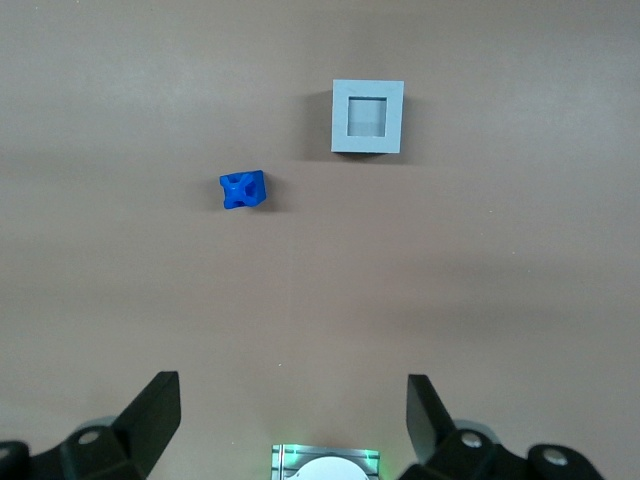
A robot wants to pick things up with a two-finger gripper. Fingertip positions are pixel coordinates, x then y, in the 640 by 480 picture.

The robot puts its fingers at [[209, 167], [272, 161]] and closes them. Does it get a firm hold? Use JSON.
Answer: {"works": false, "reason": "slips"}

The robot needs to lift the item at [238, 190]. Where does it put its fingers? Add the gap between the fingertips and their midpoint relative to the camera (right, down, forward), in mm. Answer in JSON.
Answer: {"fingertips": [[235, 159], [247, 218]], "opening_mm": 83, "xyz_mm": [-116, -72, 541]}

